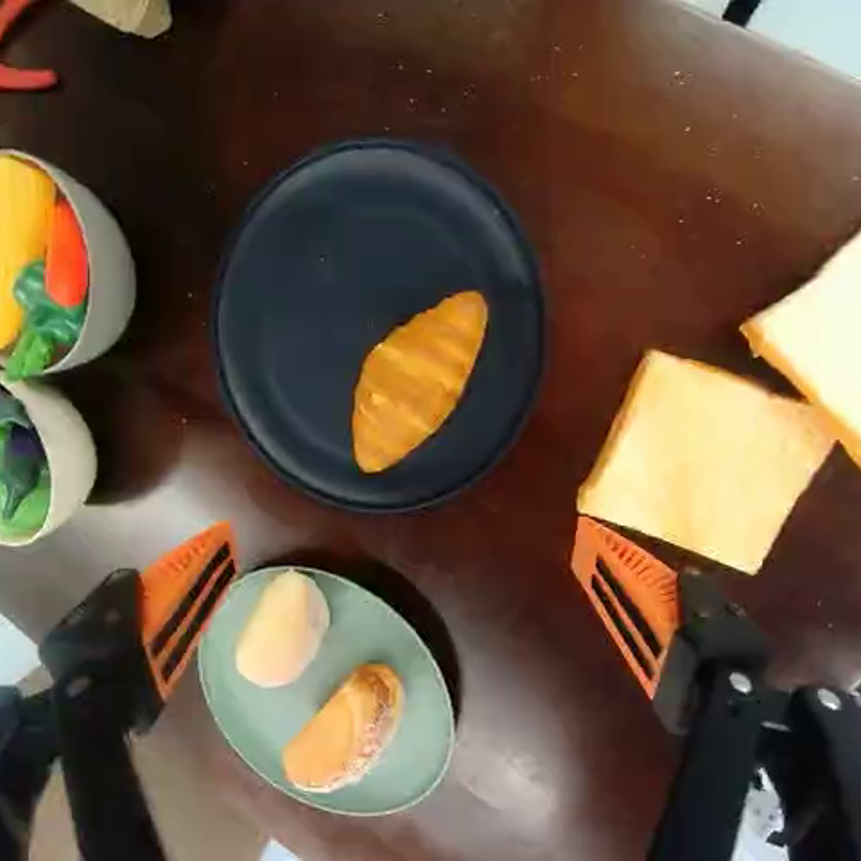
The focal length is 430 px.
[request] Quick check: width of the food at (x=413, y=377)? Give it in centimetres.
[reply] about 6.4 centimetres
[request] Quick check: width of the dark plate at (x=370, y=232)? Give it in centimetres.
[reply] about 25.0 centimetres
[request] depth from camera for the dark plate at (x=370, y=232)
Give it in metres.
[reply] about 0.302 metres
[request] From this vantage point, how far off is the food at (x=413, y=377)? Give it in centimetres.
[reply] about 27.6 centimetres
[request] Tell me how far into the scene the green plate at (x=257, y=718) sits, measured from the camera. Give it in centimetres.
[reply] about 42.4 centimetres
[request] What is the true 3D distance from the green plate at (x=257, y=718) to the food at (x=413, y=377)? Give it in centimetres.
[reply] about 38.1 centimetres
